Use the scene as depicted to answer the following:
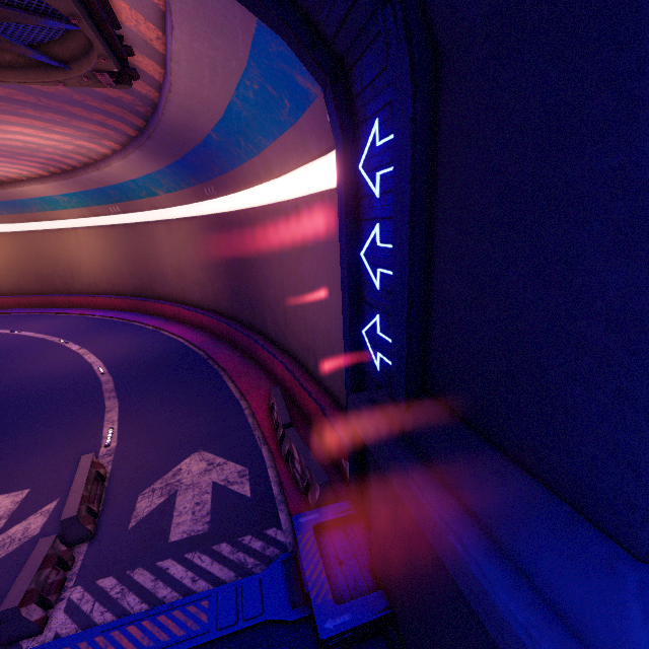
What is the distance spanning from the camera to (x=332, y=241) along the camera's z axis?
28.5ft

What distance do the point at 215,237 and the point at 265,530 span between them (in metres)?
16.3

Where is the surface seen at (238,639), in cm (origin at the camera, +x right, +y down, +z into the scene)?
(-152, 558, 575)

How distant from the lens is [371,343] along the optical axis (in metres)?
5.87

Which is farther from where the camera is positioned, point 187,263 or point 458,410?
point 187,263

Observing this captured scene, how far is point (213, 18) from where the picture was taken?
6098 mm

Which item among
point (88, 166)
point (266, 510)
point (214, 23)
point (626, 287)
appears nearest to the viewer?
point (626, 287)

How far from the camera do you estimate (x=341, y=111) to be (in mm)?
5156

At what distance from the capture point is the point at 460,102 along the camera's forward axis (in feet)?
10.2

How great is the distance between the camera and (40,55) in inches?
303

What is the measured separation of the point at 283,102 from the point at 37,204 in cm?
3340

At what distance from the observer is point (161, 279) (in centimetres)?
2659

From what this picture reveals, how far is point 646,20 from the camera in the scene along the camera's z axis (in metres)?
1.75

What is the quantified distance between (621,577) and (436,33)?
4749mm

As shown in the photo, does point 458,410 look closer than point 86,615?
Yes

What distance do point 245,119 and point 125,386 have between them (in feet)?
42.5

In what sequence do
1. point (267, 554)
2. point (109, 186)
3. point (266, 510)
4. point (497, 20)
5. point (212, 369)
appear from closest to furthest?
point (497, 20) → point (267, 554) → point (266, 510) → point (212, 369) → point (109, 186)

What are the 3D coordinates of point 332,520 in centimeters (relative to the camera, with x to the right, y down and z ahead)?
(18, 452, 748)

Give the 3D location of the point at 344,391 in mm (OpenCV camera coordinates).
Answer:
(584, 1990, 9578)

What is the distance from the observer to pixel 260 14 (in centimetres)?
475

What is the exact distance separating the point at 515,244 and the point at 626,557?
2364 millimetres

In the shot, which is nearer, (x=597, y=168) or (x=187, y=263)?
(x=597, y=168)

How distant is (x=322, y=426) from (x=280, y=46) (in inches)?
371
